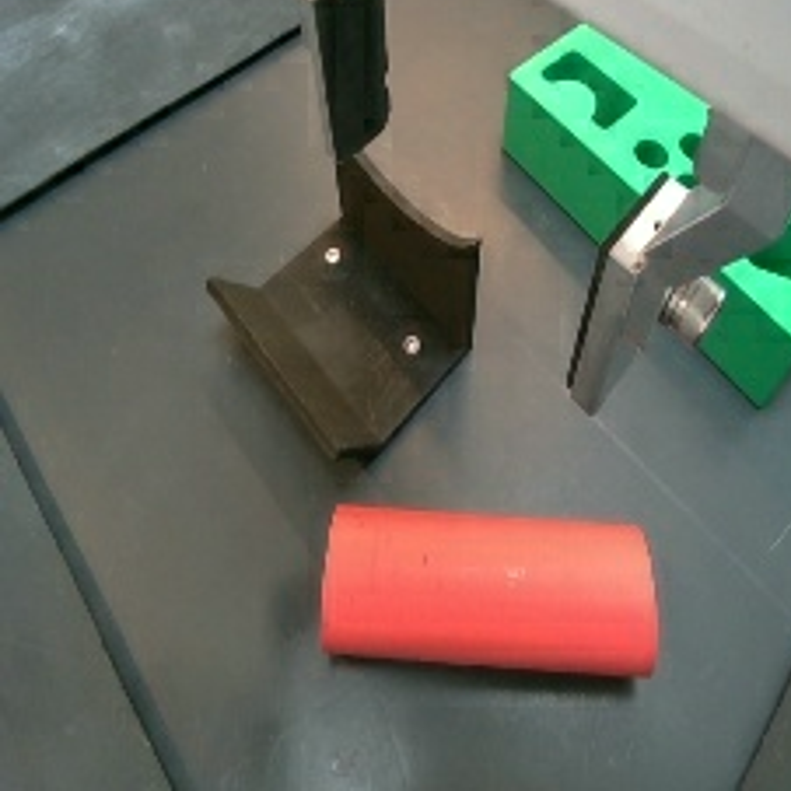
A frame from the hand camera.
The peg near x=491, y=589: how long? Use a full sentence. Judging from the image, the peg near x=491, y=589 is about 151 millimeters long.
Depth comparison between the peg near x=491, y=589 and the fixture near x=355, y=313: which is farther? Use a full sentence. Out of the peg near x=491, y=589 and the fixture near x=355, y=313, the one further from the camera is the fixture.
